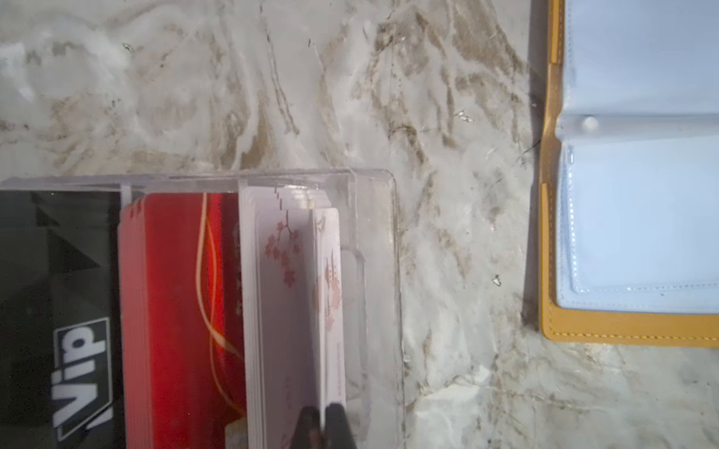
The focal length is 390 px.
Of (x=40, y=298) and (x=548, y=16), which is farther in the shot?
(x=548, y=16)

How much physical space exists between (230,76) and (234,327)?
0.10 meters

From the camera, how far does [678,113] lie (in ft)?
0.51

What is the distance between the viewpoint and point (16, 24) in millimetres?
155

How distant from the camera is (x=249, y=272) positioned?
10.7 centimetres

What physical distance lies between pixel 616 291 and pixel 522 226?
3.9 cm

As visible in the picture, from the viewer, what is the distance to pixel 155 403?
10.5 cm

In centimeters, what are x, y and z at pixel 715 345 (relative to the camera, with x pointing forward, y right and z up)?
(16.5, 13.5, -4.3)

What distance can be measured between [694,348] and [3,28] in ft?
1.04

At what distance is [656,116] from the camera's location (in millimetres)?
155

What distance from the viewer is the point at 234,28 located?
0.16m

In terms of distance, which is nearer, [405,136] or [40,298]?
[40,298]

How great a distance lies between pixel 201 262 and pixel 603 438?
0.17 metres

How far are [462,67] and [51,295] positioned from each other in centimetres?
16.2

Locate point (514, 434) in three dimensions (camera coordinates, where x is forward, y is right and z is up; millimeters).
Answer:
(170, 62, -80)

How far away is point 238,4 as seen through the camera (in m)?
0.16

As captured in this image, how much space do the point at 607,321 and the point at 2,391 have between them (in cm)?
19.9

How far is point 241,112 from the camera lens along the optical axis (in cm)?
16.0

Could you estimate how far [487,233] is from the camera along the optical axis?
16.6 cm

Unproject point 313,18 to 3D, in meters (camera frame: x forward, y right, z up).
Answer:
(0.159, -0.020, 0.081)

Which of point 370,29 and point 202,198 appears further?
point 370,29
